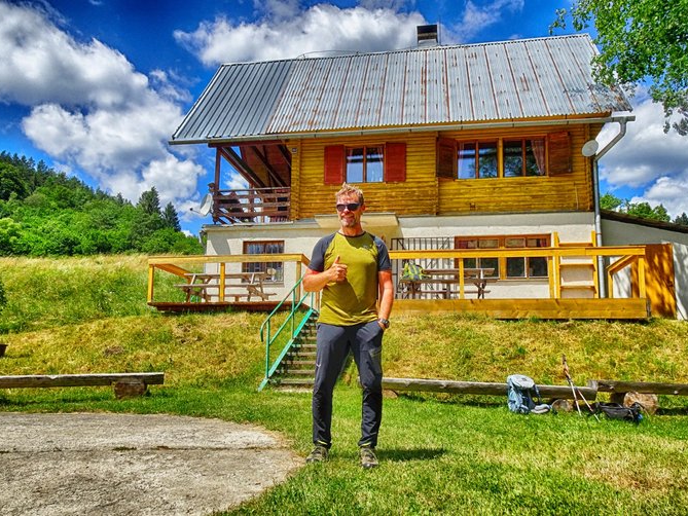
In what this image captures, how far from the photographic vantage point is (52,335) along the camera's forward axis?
41.7 ft

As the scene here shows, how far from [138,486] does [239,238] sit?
14.0m

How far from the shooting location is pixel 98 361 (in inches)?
433

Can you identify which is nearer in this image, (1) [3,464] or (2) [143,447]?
(1) [3,464]

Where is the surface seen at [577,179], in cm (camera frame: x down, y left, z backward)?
(-228, -677, -1560)

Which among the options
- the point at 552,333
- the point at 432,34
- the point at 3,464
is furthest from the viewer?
the point at 432,34

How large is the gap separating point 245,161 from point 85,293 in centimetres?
715

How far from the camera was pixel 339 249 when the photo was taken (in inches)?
162

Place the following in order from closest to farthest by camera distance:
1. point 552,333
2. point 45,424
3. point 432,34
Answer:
point 45,424
point 552,333
point 432,34

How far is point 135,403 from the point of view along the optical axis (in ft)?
25.9

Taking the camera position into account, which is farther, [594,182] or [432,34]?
[432,34]

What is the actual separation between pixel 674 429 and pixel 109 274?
64.3 feet

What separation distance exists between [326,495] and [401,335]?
8.07 m

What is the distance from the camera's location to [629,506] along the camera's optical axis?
2.90 metres

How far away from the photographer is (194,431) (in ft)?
17.9

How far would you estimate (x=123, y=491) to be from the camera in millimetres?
2966

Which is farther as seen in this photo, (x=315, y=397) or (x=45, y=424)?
(x=45, y=424)

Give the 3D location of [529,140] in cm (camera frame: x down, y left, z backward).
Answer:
(-353, -554, -1607)

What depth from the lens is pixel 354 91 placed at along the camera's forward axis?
713 inches

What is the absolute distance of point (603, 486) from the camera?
10.9 feet

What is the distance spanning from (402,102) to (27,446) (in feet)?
48.8

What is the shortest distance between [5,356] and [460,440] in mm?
10739

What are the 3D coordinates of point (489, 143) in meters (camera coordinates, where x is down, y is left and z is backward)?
(-3.49, -4.41, -16.33)
